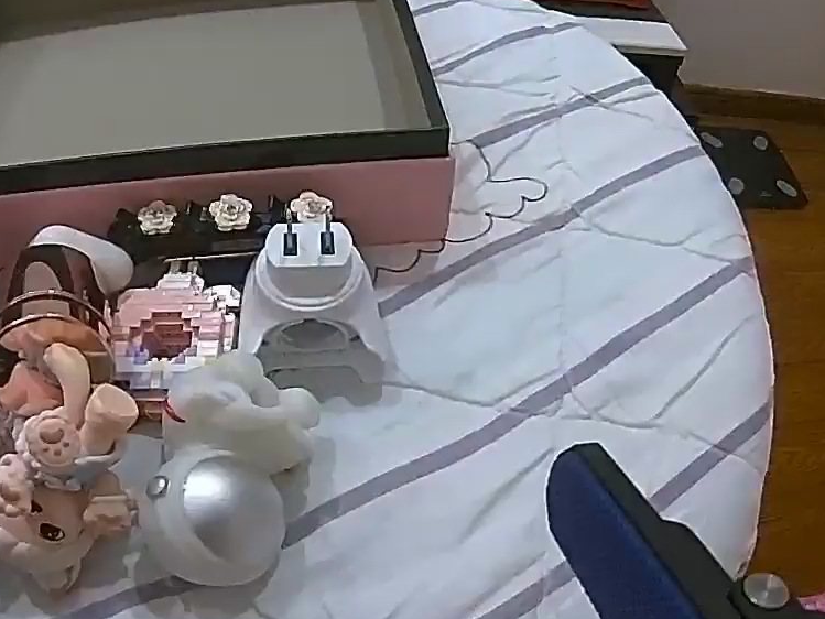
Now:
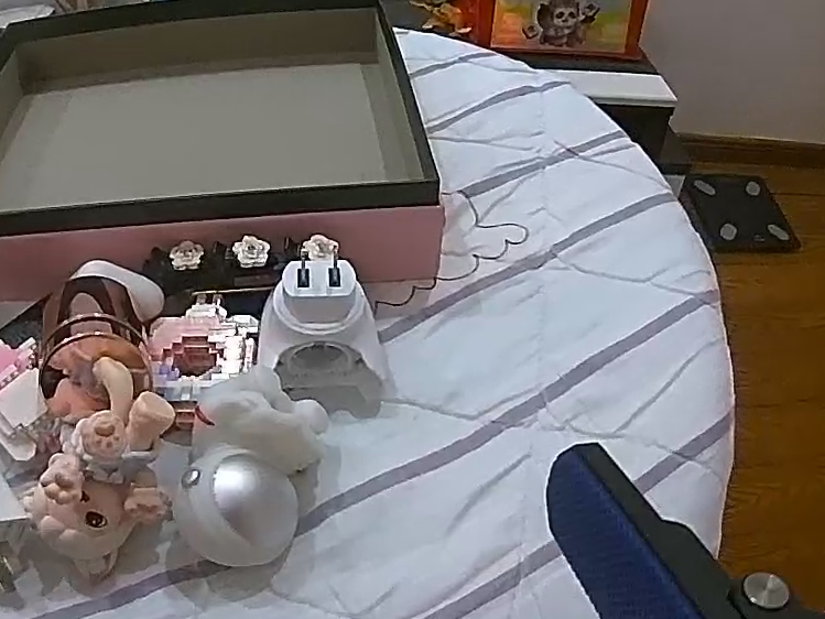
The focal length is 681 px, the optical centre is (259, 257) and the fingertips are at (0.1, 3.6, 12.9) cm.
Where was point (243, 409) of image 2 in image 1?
[219, 403]
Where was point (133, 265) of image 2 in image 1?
[98, 230]
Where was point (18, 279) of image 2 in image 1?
out of view
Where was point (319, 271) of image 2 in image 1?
[310, 236]
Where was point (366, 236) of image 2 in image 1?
[364, 192]
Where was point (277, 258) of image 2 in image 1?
[260, 219]
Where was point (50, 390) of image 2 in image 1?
out of view
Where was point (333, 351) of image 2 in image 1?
[326, 328]
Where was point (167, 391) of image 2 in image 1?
[134, 378]
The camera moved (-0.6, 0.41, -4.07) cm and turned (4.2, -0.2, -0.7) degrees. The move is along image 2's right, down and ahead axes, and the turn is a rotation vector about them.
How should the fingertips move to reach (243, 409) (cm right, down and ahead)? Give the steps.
Same point in image 1: (219, 403)
Lens distortion: small
Without the rotation = (219, 403) rotated by (-4.2, 0.2, 0.7) degrees = (219, 456)
Disparity in y = 456 - 409 = 47 px
Pixels from centre = 456 - 257 = 199 px
Depth = (focal length · move down - pixels from centre · move ahead) / disparity = (681 · 0.41 - 199 · (-4.07)) / 47 = (279.21 - (-809.93)) / 47 = 1089.14 / 47 = 23.2 cm
Right of the camera = (x - centre x) · depth / focal length = (243 - 259) · 23.2 / 681 = -0.5 cm
Down from the camera = (y - centre y) · depth / focal length = (409 - 257) · 23.2 / 681 = 5.2 cm
Offset = (right, down, depth) - fingertips = (-0.5, 5.2, 23.2) - (0.1, 3.6, 12.9) = (-0.6, 1.6, 10.3) cm
If I closed now, would that point be between the fingertips? no
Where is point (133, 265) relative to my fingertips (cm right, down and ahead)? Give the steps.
Same point in image 1: (98, 230)
Lens distortion: small
Without the rotation = (98, 230) rotated by (-4.2, 0.2, 0.7) degrees = (101, 278)
Disparity in x = 101 - 133 = -32 px
Pixels from centre = 101 - 259 = -158 px
Depth = (focal length · move right - pixels from centre · move ahead) / disparity = (681 · (-0.6) - (-158) · (-4.07)) / (-32) = (-408.6 - 643.06) / (-32) = -1051.66 / (-32) = 32.9 cm
Right of the camera = (x - centre x) · depth / focal length = (133 - 259) · 32.9 / 681 = -6.1 cm
Down from the camera = (y - centre y) · depth / focal length = (265 - 257) · 32.9 / 681 = 0.4 cm
Offset = (right, down, depth) - fingertips = (-6.1, 0.4, 32.9) - (0.1, 3.6, 12.9) = (-6.2, -3.2, 20.0) cm
If I closed now, would that point be between the fingertips? no
